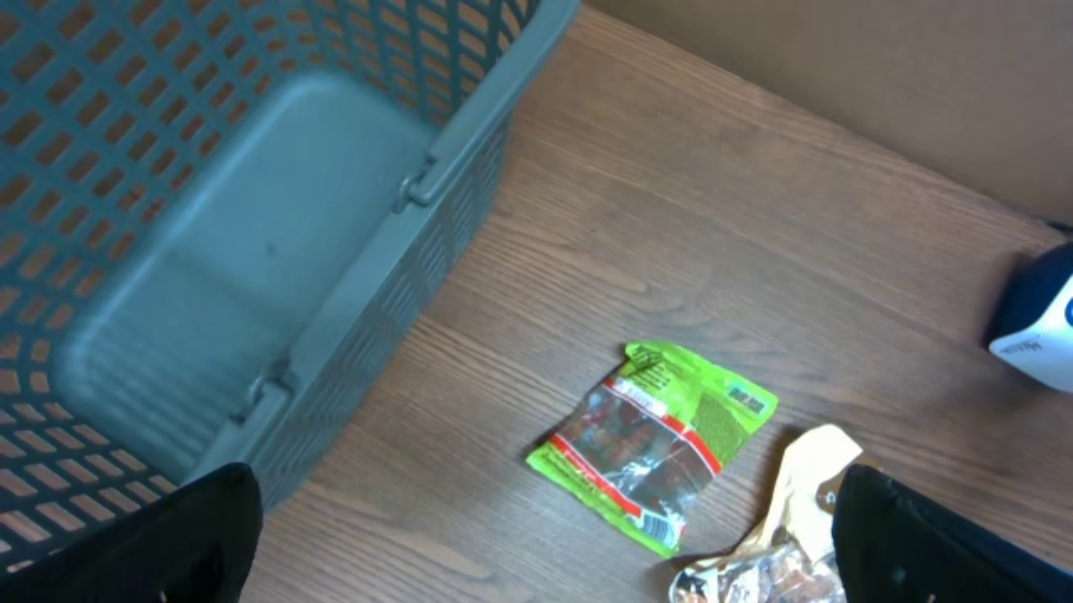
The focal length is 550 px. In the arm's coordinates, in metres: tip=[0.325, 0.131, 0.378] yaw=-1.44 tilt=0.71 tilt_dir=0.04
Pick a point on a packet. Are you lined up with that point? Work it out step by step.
Packet: pixel (664, 421)
Spot straight below the gripper: (500, 453)
Offset right in the picture ≈ 0.132 m
Offset up in the picture ≈ 0.027 m
Picture right, in the arm's axes = (cos(yaw), sin(yaw)) = (cos(-1.44), sin(-1.44)) = (0.130, -0.991)
Picture up, in the arm's axes = (-sin(yaw), cos(yaw)) = (0.991, 0.130)
Move = offset right × picture right + offset up × picture up = 0.132 × (0.130, -0.991) + 0.027 × (0.991, 0.130) = (0.044, -0.127) m
Target = tip + move = (0.325, 0.131) + (0.044, -0.127) = (0.369, 0.004) m
Length of the move = √(0.044² + (-0.127)²) = 0.134 m
Lined up (within 0.02 m)? 0.134 ≥ 0.02, so no
